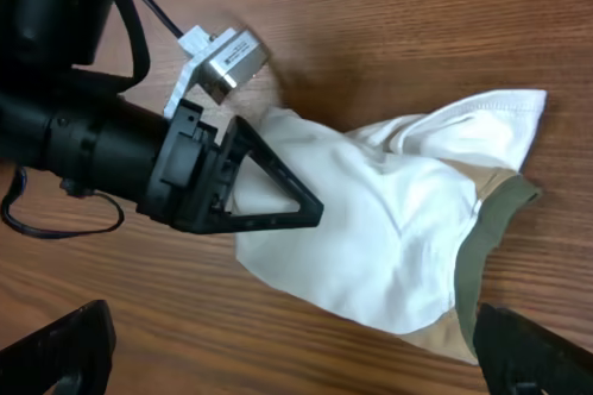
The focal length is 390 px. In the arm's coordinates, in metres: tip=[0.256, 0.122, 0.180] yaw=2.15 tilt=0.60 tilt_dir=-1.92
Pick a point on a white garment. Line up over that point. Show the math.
White garment: pixel (366, 264)
Spot straight below the gripper: (397, 247)
Offset right in the picture: about -0.018 m
Offset up in the picture: about -0.011 m
Picture right, in the arm's axes = (cos(yaw), sin(yaw)) = (cos(2.15), sin(2.15)) = (-0.547, 0.837)
Picture up, in the arm's axes = (-sin(yaw), cos(yaw)) = (-0.837, -0.547)
Move = offset right * picture right + offset up * picture up = -0.018 * (-0.547, 0.837) + (-0.011) * (-0.837, -0.547) = (0.019, -0.009) m
New position = tip + move = (0.256, 0.122) + (0.019, -0.009) = (0.275, 0.113) m
Distance to move = sqrt(0.019^2 + (-0.009)^2) = 0.021 m
Lined up before moving (within 0.02 m)? 0.021 >= 0.02, so no
